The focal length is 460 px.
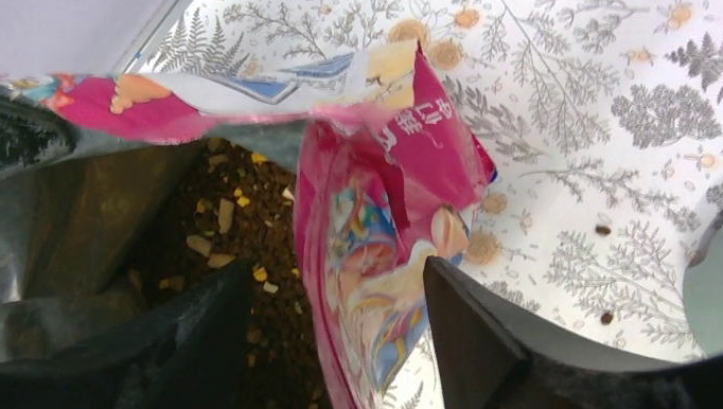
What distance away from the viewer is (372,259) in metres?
0.164

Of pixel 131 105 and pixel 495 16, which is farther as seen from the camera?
pixel 495 16

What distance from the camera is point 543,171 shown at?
0.382 metres

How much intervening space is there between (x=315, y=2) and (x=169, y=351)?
1.508 feet

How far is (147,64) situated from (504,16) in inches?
15.19

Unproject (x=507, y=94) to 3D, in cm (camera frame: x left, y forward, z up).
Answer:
(-12.5, 40.2, 9.4)

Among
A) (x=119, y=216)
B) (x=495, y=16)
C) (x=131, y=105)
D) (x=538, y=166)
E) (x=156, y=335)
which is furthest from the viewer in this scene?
(x=495, y=16)

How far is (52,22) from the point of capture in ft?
1.639

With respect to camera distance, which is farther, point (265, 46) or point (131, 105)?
point (265, 46)

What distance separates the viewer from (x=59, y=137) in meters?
0.143

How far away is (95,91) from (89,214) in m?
0.141

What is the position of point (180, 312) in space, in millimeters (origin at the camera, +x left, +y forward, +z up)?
(35, 87, -21)

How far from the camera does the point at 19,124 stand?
0.134m

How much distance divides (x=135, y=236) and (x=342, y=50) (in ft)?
0.881

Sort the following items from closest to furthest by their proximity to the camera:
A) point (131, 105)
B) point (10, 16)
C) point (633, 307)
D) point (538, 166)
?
1. point (131, 105)
2. point (633, 307)
3. point (538, 166)
4. point (10, 16)

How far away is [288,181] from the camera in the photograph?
1.024 ft

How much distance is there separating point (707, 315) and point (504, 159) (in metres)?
0.178

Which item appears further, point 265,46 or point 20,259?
point 265,46

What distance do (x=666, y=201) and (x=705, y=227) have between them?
0.100 ft

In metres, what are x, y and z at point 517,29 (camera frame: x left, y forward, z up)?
(-0.137, 0.410, 0.154)

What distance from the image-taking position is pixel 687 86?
1.202ft

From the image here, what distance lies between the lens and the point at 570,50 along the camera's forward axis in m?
0.395

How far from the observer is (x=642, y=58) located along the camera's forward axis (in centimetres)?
37.9
